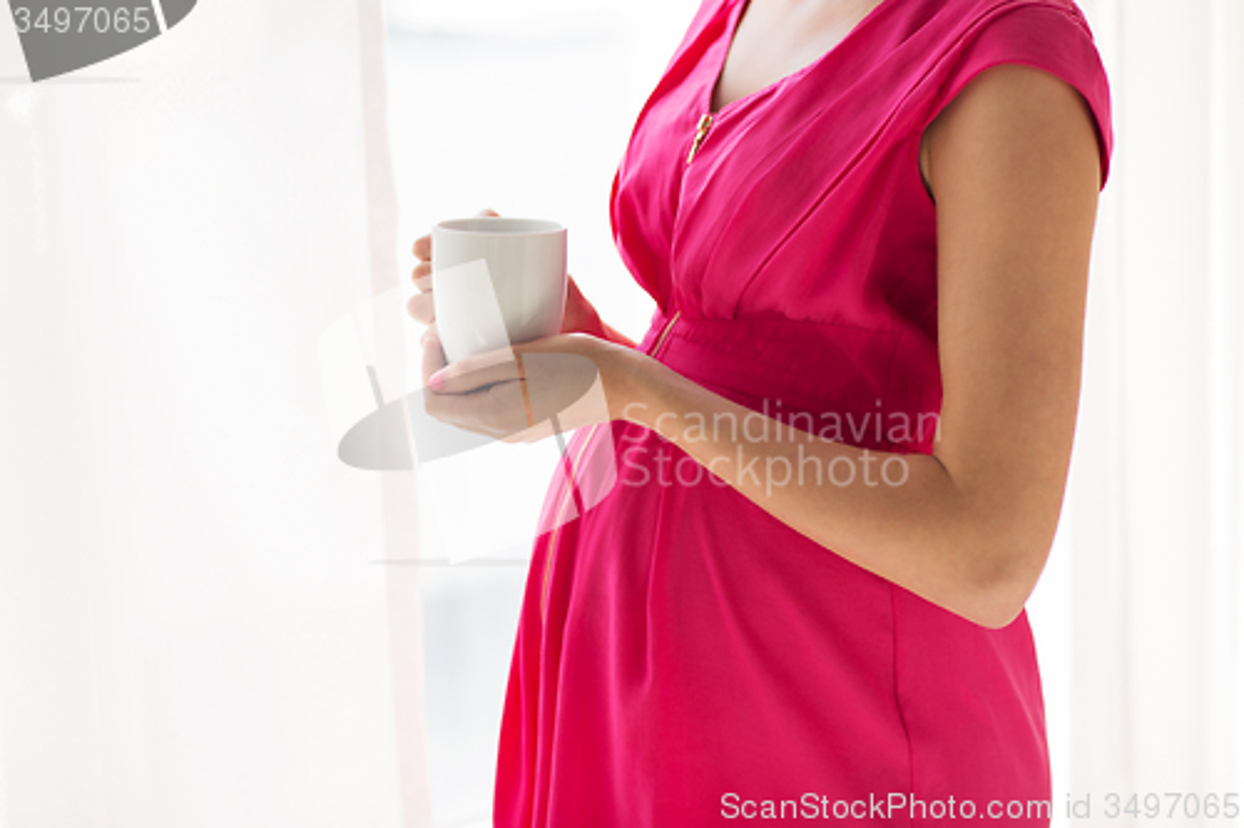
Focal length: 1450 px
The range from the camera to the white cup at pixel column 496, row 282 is 88 centimetres.
